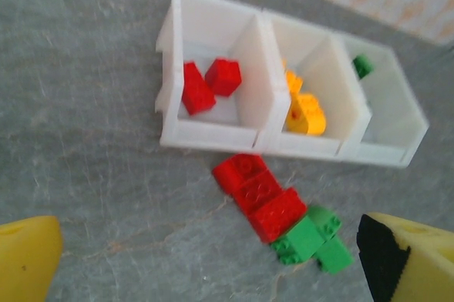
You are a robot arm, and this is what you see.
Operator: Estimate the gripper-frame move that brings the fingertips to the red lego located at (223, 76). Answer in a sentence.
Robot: The hand-frame displacement from the fingertips to the red lego located at (223, 76) is 1.9 cm right, 4.2 cm down and 28.1 cm forward.
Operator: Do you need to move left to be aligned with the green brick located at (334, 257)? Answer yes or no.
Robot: No
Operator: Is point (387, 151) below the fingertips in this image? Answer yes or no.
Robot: No.
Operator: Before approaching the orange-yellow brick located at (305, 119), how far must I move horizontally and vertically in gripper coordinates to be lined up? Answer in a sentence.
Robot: It's 12.4 cm right and 9.6 cm down in the gripper's frame.
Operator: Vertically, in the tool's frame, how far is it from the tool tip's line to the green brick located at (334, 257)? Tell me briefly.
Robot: Should be 19.9 cm down.
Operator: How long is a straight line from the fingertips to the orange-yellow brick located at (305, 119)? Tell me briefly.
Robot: 31.9 cm in a straight line.
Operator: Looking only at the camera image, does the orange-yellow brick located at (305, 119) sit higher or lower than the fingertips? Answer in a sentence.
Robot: In the camera image, the orange-yellow brick located at (305, 119) appears higher than the fingertips.
